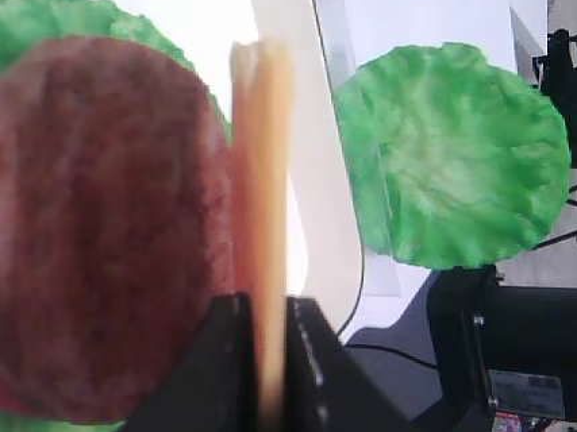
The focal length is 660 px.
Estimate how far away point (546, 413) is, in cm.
48.0
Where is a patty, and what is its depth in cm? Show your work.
Position in the image: (79, 181)
Edge pixels: (71, 38), (79, 423)
Span in the image = √((79 - 71)² + (423 - 38)²) = 385 px
Real span ≈ 8.3 cm
Distance from the camera = focal length · real span / span in the image = 660 · 8.3 / 385 = 14.2 cm
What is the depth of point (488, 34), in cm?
58.4
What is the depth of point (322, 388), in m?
0.085
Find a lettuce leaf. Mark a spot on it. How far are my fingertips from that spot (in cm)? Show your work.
Where the fingertips would meet: pixel (265, 325), depth ≈ 12.1 cm
Lettuce leaf: pixel (469, 139), depth ≈ 31.2 cm
Ahead = object depth - fingertip depth = 31.2 - 12.1 = 19.1 cm
Right of the fingertips ≈ 9.8 cm
Down from the fingertips ≈ -4.4 cm
Distance = √(ahead² + right² + down²) = √(19.1² + 9.8² + (-4.4)²) = 21.9 cm
